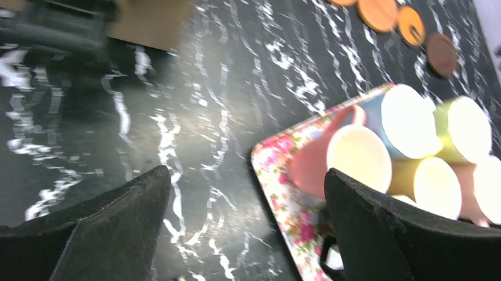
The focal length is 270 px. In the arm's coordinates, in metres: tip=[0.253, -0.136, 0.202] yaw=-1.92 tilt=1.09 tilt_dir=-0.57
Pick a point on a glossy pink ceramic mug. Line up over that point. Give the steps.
Glossy pink ceramic mug: at (347, 149)
Where the gripper would land: (185, 177)
Error right in the image ≈ 0.161 m
Error up in the image ≈ 0.031 m
Image right, in the arm's axes = (cos(yaw), sin(yaw)) = (cos(-1.92), sin(-1.92)) = (-0.342, -0.940)
Image up, in the arm's axes = (-sin(yaw), cos(yaw)) = (0.940, -0.342)
Move = error right · image right + error up · image up = 0.161 · (-0.342, -0.940) + 0.031 · (0.940, -0.342) = (-0.026, -0.162) m
New position = tip + move = (0.253, -0.136) + (-0.026, -0.162) = (0.227, -0.298) m
Distance to move = √((-0.026)² + (-0.162)²) = 0.164 m
Lined up already (within 0.02 m)? 0.164 ≥ 0.02, so no
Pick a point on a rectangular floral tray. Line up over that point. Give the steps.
Rectangular floral tray: at (297, 207)
Where the gripper would land: (185, 177)
Error right in the image ≈ 0.149 m
Error up in the image ≈ -0.038 m
Image right, in the arm's axes = (cos(yaw), sin(yaw)) = (cos(-1.92), sin(-1.92)) = (-0.342, -0.940)
Image up, in the arm's axes = (-sin(yaw), cos(yaw)) = (0.940, -0.342)
Move = error right · image right + error up · image up = 0.149 · (-0.342, -0.940) + (-0.038) · (0.940, -0.342) = (-0.087, -0.127) m
New position = tip + move = (0.253, -0.136) + (-0.087, -0.127) = (0.166, -0.263) m
Distance to move = √((-0.087)² + (-0.127)²) = 0.154 m
Lined up already (within 0.02 m)? 0.154 ≥ 0.02, so no
